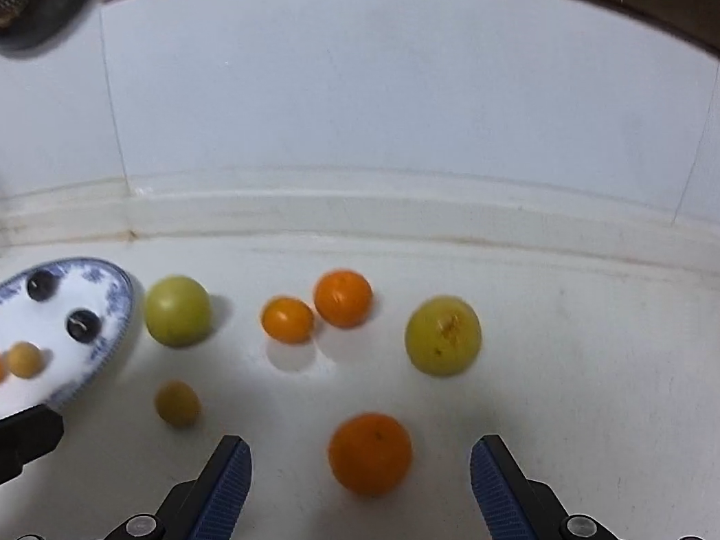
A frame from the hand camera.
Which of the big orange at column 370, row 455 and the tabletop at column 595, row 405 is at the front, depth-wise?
The big orange.

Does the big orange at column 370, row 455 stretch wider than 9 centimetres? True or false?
False.

